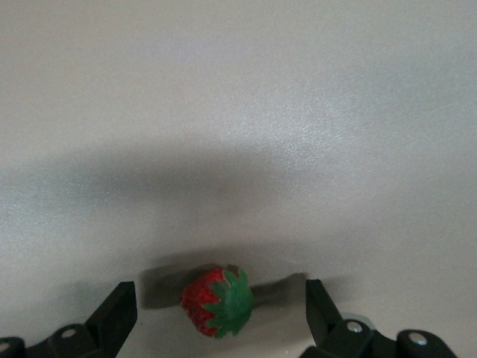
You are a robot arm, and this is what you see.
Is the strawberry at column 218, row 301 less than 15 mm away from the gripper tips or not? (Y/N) N.
